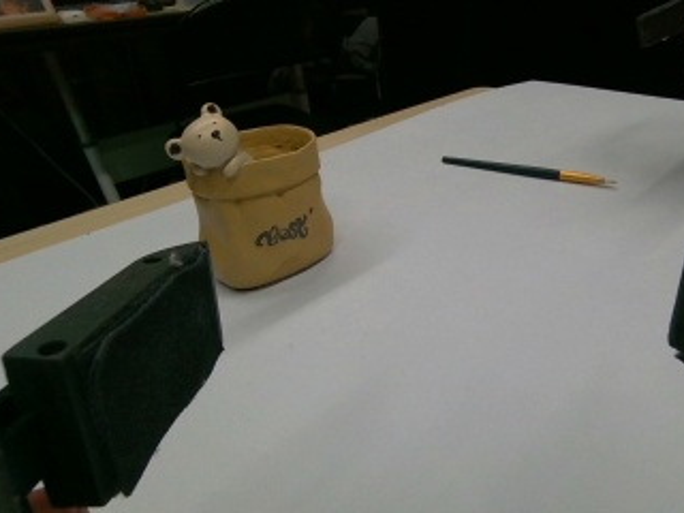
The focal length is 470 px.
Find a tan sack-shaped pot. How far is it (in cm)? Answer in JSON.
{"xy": [266, 225], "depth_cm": 26.3}
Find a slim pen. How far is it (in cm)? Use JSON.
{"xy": [533, 172], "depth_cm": 39.8}
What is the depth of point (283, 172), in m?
0.258
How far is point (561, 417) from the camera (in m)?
0.192
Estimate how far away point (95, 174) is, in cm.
141.6
